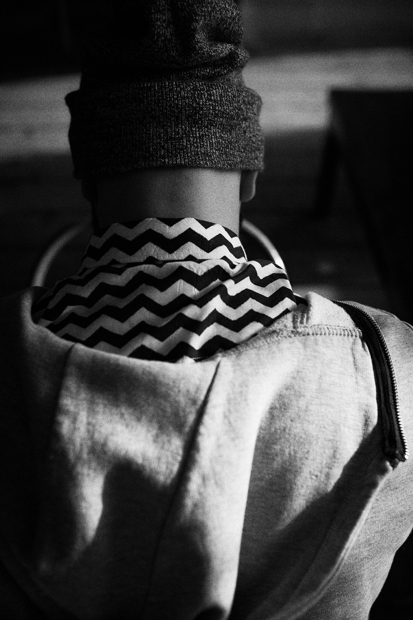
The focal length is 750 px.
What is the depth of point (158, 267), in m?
0.670
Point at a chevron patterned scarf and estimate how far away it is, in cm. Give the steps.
Location: (165, 292)
Opposite edges: (39, 301), (290, 284)
Size in the image = √((290 − 39)² + (301 − 284)²) = 252 px
True size ≈ 22.3 cm
Depth = focal length × true size ÷ size in the image = 750 × 22.3 ÷ 252 = 66.4 cm
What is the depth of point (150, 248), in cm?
68.6
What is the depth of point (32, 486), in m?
0.648
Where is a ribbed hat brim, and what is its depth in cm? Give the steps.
Location: (164, 126)
Opposite edges: (69, 130), (259, 125)
Size in the image = √((259 − 69)² + (130 − 125)²) = 190 px
True size ≈ 18.5 cm
Depth = focal length × true size ÷ size in the image = 750 × 18.5 ÷ 190 = 73.0 cm
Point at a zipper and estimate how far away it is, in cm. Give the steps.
Location: (382, 383)
Opposite edges: (354, 304), (403, 460)
Size in the image = √((403 − 354)² + (460 − 304)²) = 164 px
True size ≈ 14.1 cm
Depth = focal length × true size ÷ size in the image = 750 × 14.1 ÷ 164 = 64.5 cm
